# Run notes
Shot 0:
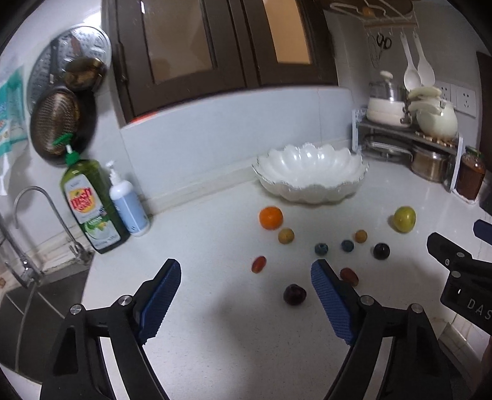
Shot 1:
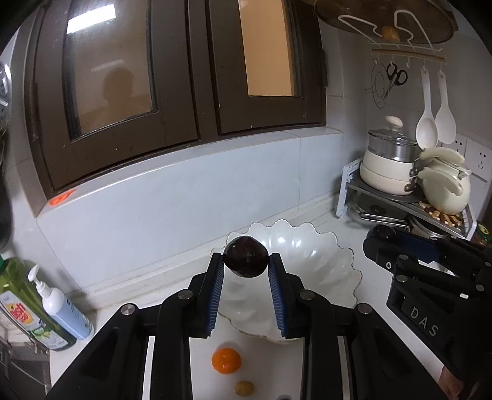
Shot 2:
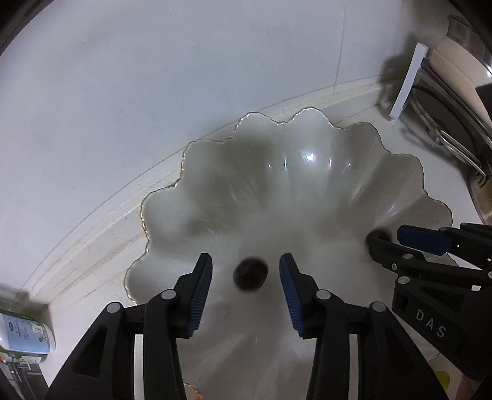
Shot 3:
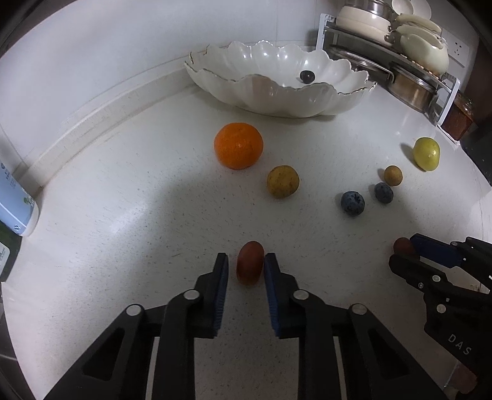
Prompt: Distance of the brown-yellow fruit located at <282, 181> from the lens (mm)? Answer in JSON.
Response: {"estimate_mm": 149}

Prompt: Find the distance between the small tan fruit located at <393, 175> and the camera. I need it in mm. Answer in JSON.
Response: {"estimate_mm": 162}

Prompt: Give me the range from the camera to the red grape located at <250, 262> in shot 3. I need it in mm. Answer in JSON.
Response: {"estimate_mm": 118}

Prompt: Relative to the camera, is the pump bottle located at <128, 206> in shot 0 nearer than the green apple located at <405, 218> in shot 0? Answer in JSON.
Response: {"estimate": false}

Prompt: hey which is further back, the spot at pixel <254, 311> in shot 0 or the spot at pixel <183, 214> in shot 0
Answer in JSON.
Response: {"estimate": "spot at pixel <183, 214> in shot 0"}

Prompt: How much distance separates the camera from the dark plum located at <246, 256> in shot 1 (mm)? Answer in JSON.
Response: {"estimate_mm": 114}

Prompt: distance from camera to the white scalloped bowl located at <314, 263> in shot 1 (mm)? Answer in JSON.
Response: {"estimate_mm": 379}

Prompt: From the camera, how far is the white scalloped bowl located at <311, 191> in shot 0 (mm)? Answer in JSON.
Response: {"estimate_mm": 344}

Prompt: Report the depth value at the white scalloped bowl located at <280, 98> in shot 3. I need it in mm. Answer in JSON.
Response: {"estimate_mm": 177}

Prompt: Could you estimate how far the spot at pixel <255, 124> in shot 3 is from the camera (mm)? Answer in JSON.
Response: {"estimate_mm": 225}

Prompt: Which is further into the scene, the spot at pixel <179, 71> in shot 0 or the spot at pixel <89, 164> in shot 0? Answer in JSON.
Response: {"estimate": "spot at pixel <179, 71> in shot 0"}

